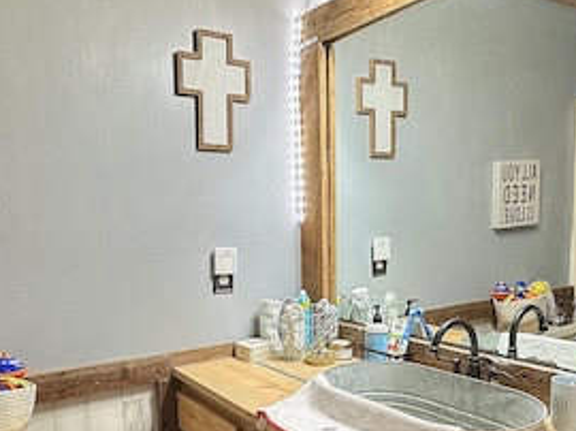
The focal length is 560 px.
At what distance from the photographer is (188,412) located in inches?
64.2

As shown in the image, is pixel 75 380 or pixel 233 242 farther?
pixel 233 242

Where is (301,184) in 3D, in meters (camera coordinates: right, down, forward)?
(0.04, -0.09, 1.97)

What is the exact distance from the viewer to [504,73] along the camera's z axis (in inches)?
61.5

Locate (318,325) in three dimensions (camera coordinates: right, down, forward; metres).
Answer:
(0.09, 0.36, 1.77)

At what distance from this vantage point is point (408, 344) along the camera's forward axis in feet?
5.37

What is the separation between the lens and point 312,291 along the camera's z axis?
1.94 metres

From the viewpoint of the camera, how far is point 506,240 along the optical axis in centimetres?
153

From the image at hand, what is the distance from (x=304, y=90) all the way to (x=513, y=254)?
88cm

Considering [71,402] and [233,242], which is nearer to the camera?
[71,402]

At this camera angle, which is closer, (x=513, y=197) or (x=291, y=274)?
(x=513, y=197)

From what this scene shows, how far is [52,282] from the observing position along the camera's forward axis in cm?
152

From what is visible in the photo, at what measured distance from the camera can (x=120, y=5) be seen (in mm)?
1657

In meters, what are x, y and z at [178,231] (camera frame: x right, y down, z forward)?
(-0.35, 0.06, 1.73)

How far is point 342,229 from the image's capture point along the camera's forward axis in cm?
189

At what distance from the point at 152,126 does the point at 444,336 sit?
1050 mm

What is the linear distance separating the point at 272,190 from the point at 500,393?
98 cm

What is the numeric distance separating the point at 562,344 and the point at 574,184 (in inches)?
14.9

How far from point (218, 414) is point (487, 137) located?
1054mm

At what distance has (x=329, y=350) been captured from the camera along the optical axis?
1.79 metres

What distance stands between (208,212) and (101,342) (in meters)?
0.52
